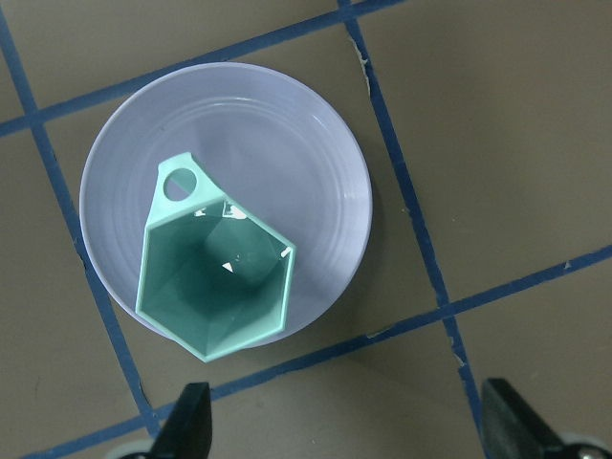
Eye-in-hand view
The z-distance from the camera to the surface at (x=355, y=28) is 13.0 inches.
The photo places the plate at pixel (x=306, y=162) at a depth of 13.0 inches.
The cup at pixel (x=215, y=283) sits 12.9 inches from the camera.
The camera is separated from the surface at (x=358, y=274) by 13.4 inches.
